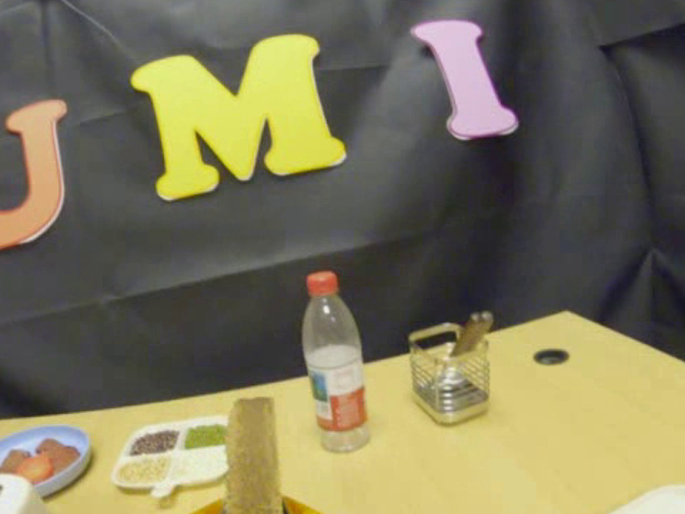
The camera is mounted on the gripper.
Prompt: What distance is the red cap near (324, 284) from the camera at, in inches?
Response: Its depth is about 19.0 inches.

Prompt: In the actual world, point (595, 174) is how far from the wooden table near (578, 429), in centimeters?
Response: It comes to 73.4 centimeters.

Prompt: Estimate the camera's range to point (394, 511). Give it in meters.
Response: That's 0.363 meters.

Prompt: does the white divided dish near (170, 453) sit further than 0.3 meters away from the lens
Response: yes

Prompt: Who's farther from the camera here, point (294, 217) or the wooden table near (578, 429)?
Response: Point (294, 217) is more distant.

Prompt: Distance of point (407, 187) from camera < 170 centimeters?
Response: yes

